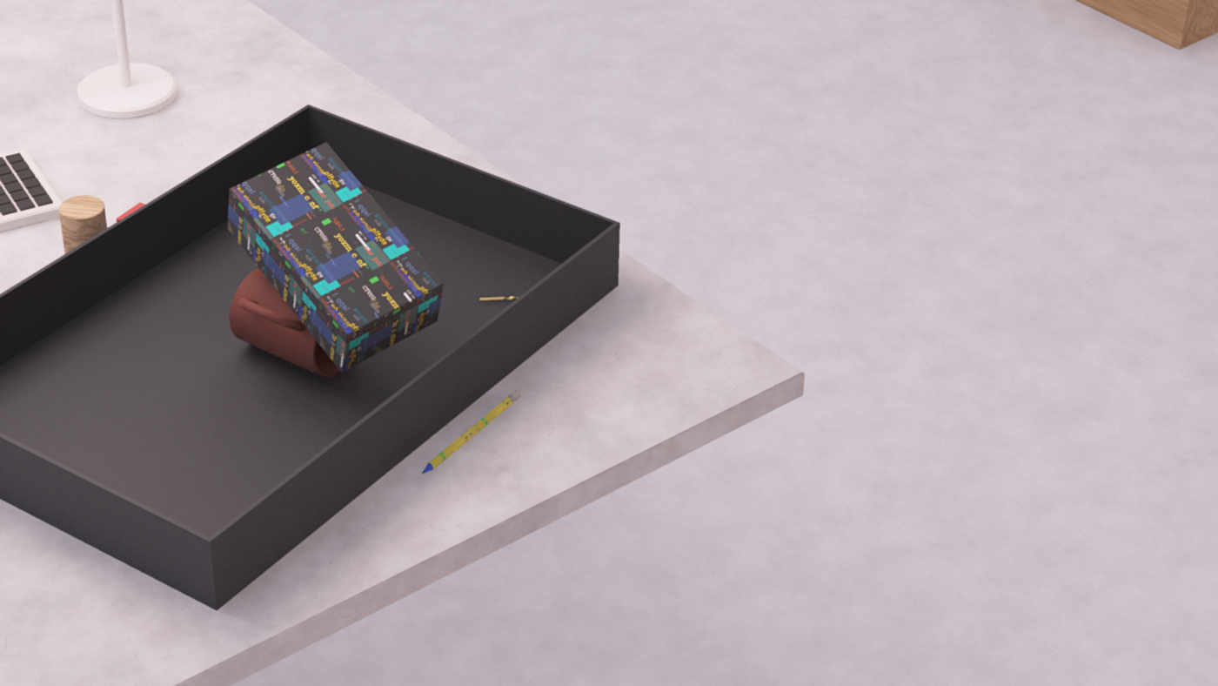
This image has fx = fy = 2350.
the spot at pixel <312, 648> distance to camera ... 2.87 meters
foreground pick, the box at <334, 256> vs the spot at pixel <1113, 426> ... The box at <334, 256>
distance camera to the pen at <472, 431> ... 2.15 meters
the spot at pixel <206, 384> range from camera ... 2.21 meters
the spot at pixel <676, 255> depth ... 3.60 meters
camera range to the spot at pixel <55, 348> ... 2.25 meters
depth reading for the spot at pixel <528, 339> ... 2.25 meters
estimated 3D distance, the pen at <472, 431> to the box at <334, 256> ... 0.20 meters
